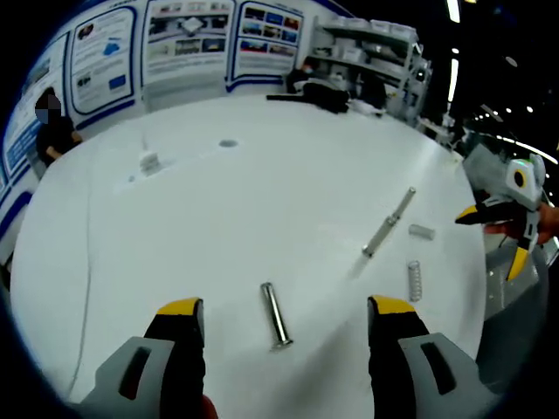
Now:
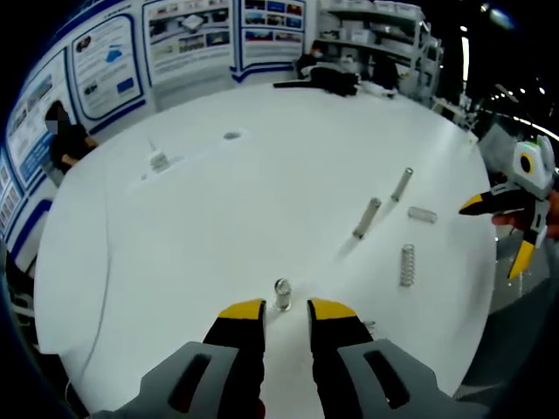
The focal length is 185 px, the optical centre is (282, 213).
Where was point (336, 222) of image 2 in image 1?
[345, 239]
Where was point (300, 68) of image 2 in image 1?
[292, 82]
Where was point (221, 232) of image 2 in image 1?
[223, 248]
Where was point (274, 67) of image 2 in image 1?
[264, 80]
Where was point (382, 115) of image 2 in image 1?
[373, 134]
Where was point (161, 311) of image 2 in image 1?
hidden
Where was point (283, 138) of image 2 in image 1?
[281, 150]
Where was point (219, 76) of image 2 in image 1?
[211, 83]
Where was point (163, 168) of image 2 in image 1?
[153, 170]
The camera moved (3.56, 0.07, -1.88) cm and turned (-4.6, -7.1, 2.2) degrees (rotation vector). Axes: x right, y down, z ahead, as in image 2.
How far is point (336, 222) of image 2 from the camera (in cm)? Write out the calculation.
Match in image 1: (345, 239)
Lens distortion: small
Without the rotation = (345, 239) rotated by (4.6, 7.1, -2.2) degrees = (372, 222)
Shift in x = 372 − 336 = 36 px
Pixels from centre = 372 − 282 = 90 px
Depth = (focal length × move right − pixels from centre × move ahead) ÷ shift = (185 × 3.56 − 90 × (-1.88)) ÷ 36 = (658.6 − (-169.2)) ÷ 36 = 827.8 ÷ 36 = 23.0 cm
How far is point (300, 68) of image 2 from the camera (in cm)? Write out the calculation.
Match in image 1: (292, 82)
Lens distortion: too large to triangulate
Estimated depth ≈ 187.9 cm
